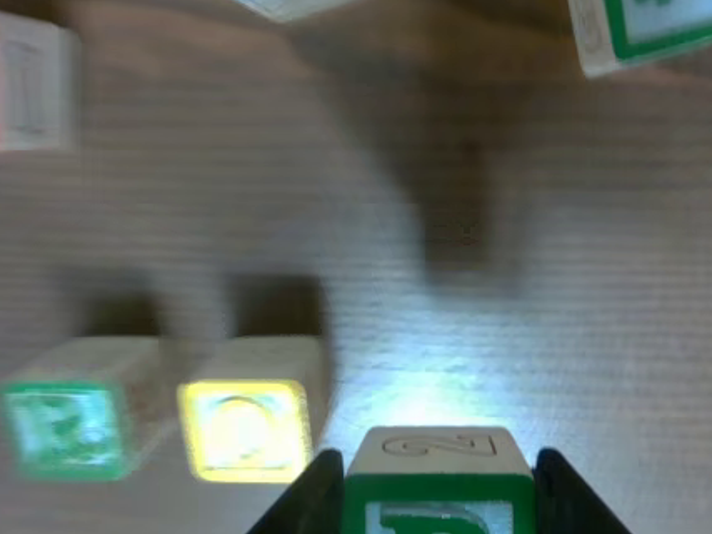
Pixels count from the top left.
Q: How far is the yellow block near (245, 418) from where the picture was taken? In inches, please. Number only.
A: 5.5
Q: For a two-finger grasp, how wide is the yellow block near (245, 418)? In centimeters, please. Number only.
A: 3.3
